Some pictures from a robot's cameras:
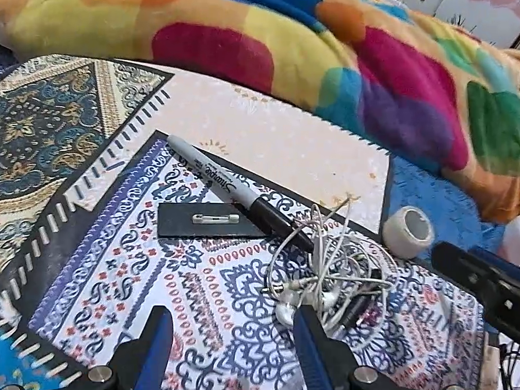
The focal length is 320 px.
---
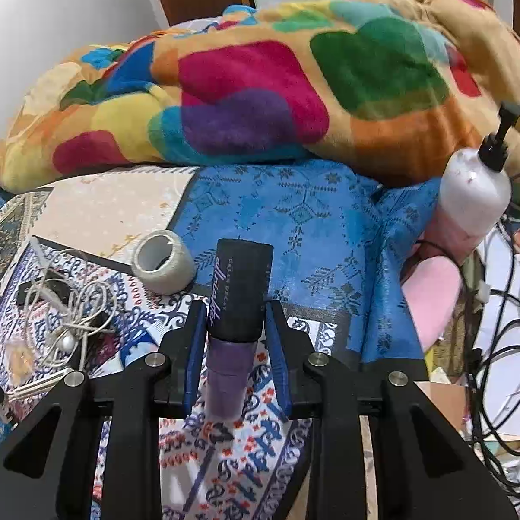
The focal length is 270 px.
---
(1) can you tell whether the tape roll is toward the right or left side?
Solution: left
